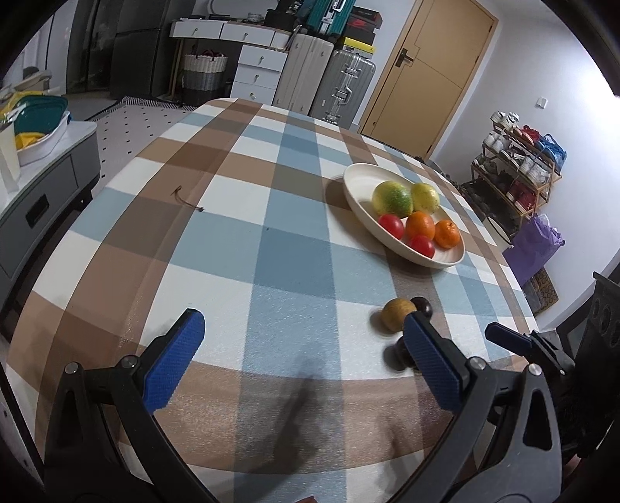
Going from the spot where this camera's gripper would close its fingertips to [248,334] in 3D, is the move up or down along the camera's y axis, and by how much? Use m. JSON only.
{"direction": "down", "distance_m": 0.024}

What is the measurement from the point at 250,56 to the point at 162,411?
6.404ft

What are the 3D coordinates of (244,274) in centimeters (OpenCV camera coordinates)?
(-4.4, 2.4, 17.3)

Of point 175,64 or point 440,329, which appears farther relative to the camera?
point 175,64

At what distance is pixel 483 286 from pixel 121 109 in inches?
88.34

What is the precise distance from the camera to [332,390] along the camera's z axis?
13.1 cm

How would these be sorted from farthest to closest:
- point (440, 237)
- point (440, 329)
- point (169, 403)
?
point (440, 237) > point (440, 329) > point (169, 403)

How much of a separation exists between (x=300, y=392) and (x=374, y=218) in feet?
0.717

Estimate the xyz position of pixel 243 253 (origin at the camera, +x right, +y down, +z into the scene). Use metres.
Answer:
(-0.047, 0.009, 0.186)

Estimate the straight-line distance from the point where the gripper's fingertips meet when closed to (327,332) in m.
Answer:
0.046

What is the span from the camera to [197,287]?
0.151 m

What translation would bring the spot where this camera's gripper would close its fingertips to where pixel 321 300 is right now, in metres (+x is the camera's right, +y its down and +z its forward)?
(0.014, 0.010, 0.049)

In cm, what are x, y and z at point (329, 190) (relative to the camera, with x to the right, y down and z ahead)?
(3.3, -6.6, 30.0)

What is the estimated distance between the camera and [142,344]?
0.358ft

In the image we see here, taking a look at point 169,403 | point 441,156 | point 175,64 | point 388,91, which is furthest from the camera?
point 441,156

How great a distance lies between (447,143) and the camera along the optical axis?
2.189 m

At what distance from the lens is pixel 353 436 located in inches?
4.33

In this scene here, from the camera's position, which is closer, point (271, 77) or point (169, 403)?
point (169, 403)

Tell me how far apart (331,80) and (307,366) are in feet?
6.163

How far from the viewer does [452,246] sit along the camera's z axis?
283 millimetres

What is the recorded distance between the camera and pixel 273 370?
0.130m

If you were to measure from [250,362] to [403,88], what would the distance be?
261.0 cm

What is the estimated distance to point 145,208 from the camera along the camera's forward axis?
0.179 meters

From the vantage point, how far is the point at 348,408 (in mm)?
124

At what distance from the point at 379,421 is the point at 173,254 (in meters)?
0.191

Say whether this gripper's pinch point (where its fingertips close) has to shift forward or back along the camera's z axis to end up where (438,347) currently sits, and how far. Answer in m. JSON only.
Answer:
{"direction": "back", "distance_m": 0.054}

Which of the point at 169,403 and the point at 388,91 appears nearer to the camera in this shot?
the point at 169,403
